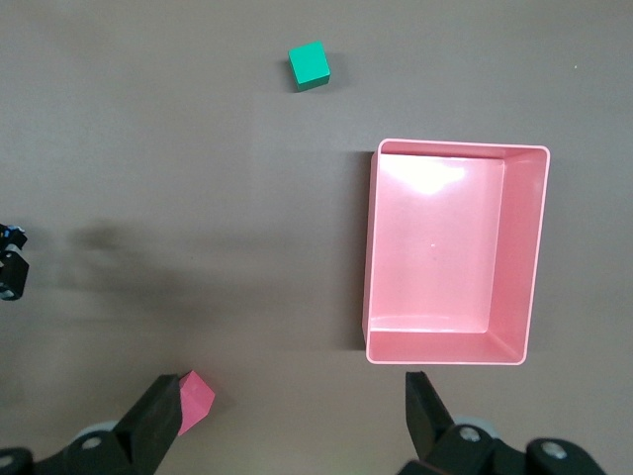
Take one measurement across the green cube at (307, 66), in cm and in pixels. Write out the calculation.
Actual span ≈ 4.9 cm
Opposite edges: (293, 71), (326, 61)
Span in the image = √((326 - 293)² + (71 - 61)²) = 34 px
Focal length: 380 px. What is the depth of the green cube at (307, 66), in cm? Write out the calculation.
Distance from the camera = focal length · actual span / span in the image = 380 · 4.9 / 34 = 54.8 cm
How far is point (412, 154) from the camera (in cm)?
60.9
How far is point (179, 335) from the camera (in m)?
0.644
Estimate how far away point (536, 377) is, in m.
0.676
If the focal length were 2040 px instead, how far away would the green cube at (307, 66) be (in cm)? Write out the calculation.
Distance from the camera = focal length · actual span / span in the image = 2040 · 4.9 / 34 = 294.0 cm
